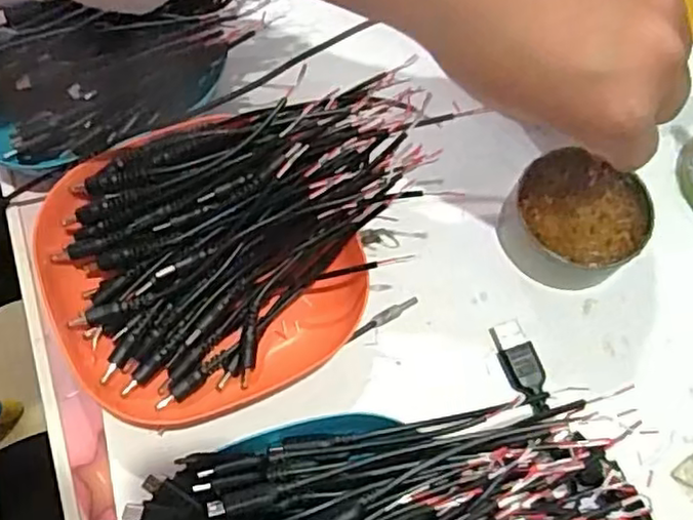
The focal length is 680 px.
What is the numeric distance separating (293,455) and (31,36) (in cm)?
25.3

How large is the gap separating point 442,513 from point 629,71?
174 mm

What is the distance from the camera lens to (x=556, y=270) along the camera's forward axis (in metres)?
0.35

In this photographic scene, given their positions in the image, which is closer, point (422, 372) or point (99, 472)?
point (99, 472)

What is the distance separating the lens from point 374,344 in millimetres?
327

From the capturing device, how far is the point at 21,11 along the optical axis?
1.142 feet

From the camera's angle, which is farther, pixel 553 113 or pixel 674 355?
pixel 674 355

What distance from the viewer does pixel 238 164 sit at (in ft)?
1.03

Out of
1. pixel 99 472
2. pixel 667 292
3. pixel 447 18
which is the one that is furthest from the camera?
pixel 667 292

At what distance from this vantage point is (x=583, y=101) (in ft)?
0.85

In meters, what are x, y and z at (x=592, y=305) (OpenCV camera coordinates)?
(0.118, 0.023, 0.346)

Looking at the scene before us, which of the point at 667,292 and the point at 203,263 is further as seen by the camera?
the point at 667,292

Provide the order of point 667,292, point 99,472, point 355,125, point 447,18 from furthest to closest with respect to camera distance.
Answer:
point 667,292, point 355,125, point 99,472, point 447,18

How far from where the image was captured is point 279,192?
311 mm

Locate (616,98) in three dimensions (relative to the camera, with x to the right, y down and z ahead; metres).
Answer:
(0.094, -0.056, 0.258)

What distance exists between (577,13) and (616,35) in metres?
0.01

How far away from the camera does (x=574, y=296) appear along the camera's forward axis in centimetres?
34.8

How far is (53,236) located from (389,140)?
163mm

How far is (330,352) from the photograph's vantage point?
320 millimetres

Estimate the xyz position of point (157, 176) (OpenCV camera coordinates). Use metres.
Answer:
(-0.089, -0.039, 0.313)

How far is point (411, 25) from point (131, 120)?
0.16m

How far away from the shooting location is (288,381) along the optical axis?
1.036 feet

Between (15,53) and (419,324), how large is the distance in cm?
24.8
